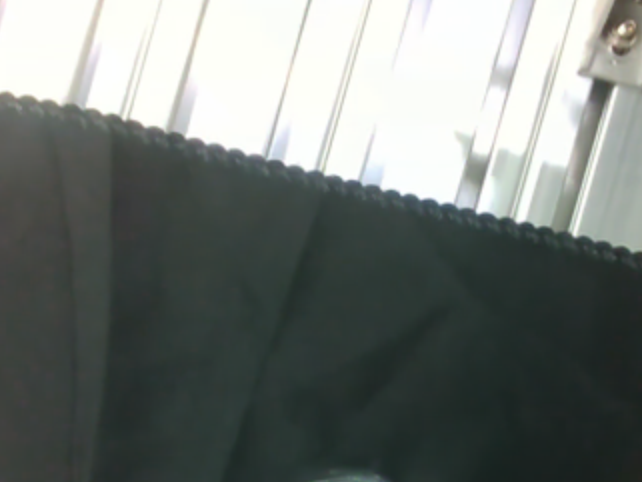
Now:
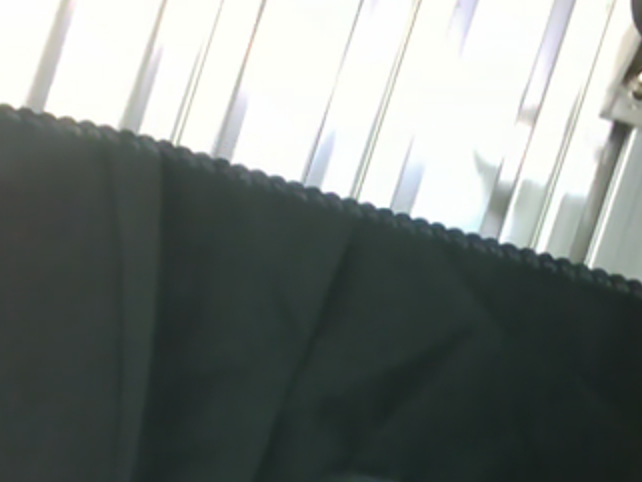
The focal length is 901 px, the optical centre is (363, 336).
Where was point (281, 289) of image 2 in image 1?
[244, 270]
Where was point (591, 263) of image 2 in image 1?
[575, 231]
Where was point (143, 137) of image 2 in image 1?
[89, 111]
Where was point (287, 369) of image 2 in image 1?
[254, 356]
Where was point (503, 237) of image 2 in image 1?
[480, 206]
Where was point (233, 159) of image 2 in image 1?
[188, 133]
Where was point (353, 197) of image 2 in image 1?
[318, 169]
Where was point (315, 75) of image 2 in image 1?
[272, 41]
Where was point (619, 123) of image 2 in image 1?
[598, 80]
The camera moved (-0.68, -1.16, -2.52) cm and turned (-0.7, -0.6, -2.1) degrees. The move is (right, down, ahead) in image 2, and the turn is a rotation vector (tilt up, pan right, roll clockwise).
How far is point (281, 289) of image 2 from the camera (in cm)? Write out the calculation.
Same point in image 1: (244, 270)
Lens distortion: small
With the camera's turn undone = (244, 270) rotated by (0.7, 0.6, 2.1) degrees = (256, 255)
Disparity in y = 255 - 289 = -34 px
Pixels from centre = 255 - 336 = -81 px
Depth = (focal length * move down - pixels from centre * move ahead) / disparity = (901 * (-1.16) - (-81) * (-2.52)) / (-34) = (-1045.16 - 204.12) / (-34) = -1249.28 / (-34) = 36.7 cm
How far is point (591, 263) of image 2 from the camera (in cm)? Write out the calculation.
Same point in image 1: (575, 231)
Lens distortion: small
With the camera's turn undone = (575, 231) rotated by (0.7, 0.6, 2.1) degrees = (589, 228)
Disparity in y = 228 - 263 = -35 px
Pixels from centre = 228 - 336 = -108 px
Depth = (focal length * move down - pixels from centre * move ahead) / disparity = (901 * (-1.16) - (-108) * (-2.52)) / (-35) = (-1045.16 - 272.16) / (-35) = -1317.32 / (-35) = 37.6 cm
